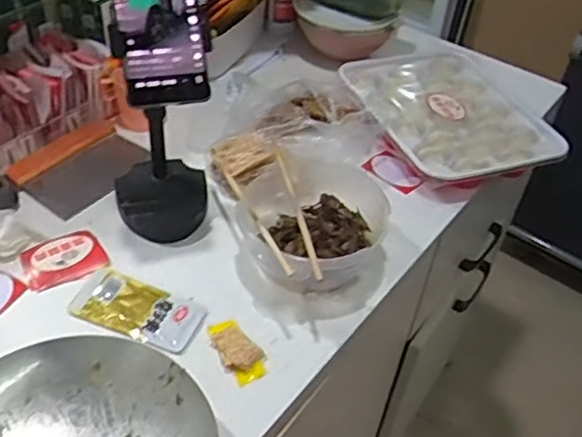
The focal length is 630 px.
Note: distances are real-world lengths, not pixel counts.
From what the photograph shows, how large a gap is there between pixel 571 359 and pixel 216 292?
1.398 m

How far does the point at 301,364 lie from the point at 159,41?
12.42 inches

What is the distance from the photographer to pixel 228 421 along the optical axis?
0.537 metres

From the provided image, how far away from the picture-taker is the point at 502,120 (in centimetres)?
87.3

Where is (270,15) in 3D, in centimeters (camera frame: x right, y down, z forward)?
(-3.3, -33.2, 103.8)

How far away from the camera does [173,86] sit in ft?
1.820

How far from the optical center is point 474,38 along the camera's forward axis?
6.296 ft

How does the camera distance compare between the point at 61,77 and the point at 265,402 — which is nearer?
the point at 265,402

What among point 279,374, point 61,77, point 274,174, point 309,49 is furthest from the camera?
point 309,49

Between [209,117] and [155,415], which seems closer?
[155,415]

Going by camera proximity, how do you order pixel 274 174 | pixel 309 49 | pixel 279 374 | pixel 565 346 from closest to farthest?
pixel 279 374 → pixel 274 174 → pixel 309 49 → pixel 565 346

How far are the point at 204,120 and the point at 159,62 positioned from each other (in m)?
0.274

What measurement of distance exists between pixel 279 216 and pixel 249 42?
44.3 centimetres

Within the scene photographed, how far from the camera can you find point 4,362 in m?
0.518

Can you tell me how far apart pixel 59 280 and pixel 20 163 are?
17.6 cm

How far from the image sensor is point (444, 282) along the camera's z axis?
1184mm

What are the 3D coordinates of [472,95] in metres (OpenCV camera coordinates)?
(0.255, -0.172, 0.895)

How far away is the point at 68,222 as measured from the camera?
707mm

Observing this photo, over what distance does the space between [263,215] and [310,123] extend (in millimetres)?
120

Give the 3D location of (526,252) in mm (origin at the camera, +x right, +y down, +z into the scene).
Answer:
(676, 97, 1826)

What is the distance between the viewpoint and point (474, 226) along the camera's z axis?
1.134 m

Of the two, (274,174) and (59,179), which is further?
(59,179)

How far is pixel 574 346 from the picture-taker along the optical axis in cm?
172.9
